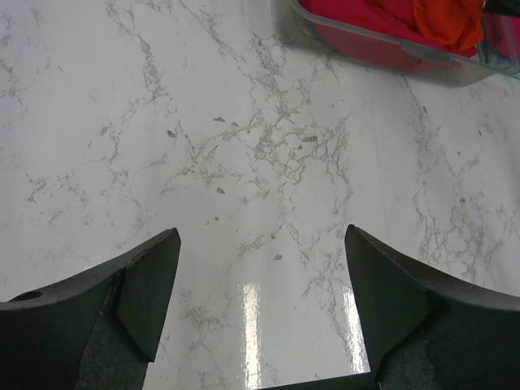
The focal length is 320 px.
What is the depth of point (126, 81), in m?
0.37
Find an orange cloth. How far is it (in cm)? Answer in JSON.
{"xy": [450, 22], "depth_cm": 46.3}
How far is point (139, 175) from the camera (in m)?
0.35
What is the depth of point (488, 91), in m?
0.61
